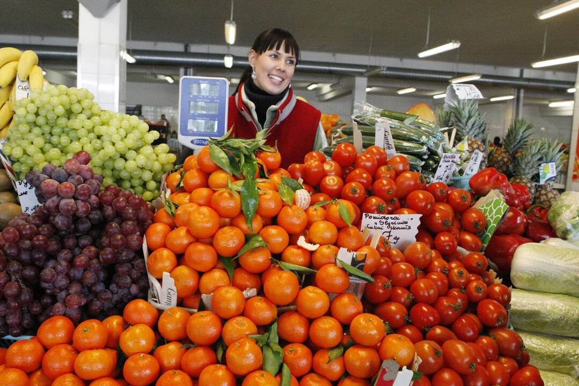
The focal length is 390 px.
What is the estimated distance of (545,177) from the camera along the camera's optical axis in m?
3.47

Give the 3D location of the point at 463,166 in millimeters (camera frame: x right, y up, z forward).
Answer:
(1065, 162, 2406)

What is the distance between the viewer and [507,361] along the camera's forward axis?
1255 mm

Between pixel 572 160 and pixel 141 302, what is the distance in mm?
6043

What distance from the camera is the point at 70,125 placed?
5.32 feet

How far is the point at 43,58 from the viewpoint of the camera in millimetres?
10062

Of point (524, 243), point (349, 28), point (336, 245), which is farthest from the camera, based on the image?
point (349, 28)

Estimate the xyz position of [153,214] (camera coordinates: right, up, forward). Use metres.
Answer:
(-0.46, -0.07, 1.33)

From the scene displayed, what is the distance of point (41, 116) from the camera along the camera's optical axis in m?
1.62

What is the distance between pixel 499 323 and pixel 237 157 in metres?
1.02

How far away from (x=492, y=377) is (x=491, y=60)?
14.2 m

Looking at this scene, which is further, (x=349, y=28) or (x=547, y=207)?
(x=349, y=28)

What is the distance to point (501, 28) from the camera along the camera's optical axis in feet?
31.0

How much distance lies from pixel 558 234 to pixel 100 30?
4.41 metres

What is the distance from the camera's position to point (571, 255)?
177cm

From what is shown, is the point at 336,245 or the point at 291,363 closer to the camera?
the point at 291,363

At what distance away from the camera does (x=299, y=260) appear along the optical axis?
1159 mm

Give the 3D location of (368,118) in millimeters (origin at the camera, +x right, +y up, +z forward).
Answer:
(453, 429, 2262)

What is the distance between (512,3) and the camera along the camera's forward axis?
25.5 ft

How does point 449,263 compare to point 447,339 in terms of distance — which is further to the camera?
point 449,263

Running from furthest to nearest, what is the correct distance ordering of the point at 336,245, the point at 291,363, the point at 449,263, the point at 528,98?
the point at 528,98 > the point at 449,263 > the point at 336,245 > the point at 291,363

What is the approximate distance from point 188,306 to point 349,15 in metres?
9.04

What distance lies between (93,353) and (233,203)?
1.71ft
